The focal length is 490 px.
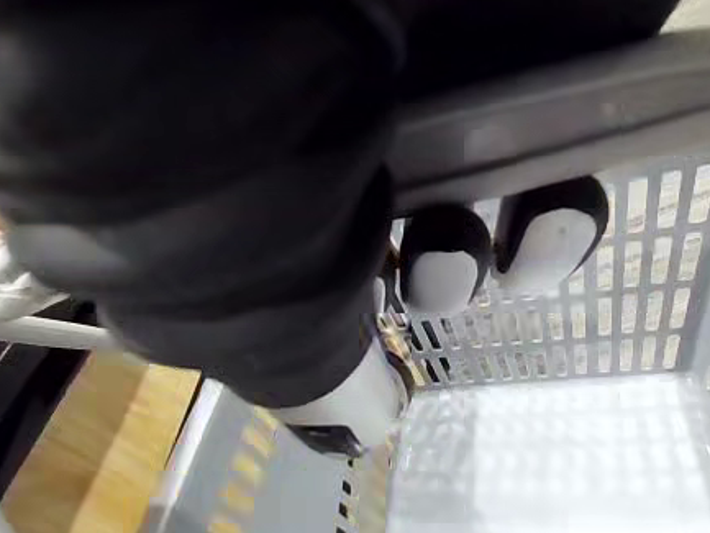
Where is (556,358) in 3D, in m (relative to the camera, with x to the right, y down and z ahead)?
(0.144, 0.066, 0.351)

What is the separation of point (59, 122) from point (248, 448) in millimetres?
205

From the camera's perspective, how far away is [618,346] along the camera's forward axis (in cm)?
33.5

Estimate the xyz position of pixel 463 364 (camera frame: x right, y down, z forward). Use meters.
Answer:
(0.082, 0.075, 0.369)

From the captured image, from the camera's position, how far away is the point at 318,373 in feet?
0.255

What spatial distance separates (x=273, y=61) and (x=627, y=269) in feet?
1.006

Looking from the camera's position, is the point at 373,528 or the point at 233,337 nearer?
the point at 233,337

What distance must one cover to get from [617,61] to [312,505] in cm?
25.9

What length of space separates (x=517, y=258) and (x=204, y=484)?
0.529 ft

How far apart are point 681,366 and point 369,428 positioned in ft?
1.037

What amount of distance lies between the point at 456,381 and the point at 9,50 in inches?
14.40

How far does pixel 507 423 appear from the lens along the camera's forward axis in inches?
13.68

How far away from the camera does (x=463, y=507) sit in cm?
32.0

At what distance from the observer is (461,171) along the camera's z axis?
73mm

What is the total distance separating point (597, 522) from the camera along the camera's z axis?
29.2cm

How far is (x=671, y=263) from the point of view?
29.1 cm

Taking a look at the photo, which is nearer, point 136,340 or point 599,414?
point 136,340

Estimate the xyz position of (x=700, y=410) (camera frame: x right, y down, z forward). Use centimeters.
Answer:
(22.0, 9.2, 31.2)

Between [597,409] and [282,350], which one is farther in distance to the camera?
[597,409]

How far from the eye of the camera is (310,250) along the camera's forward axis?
0.196 feet

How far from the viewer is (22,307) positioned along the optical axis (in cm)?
10.1
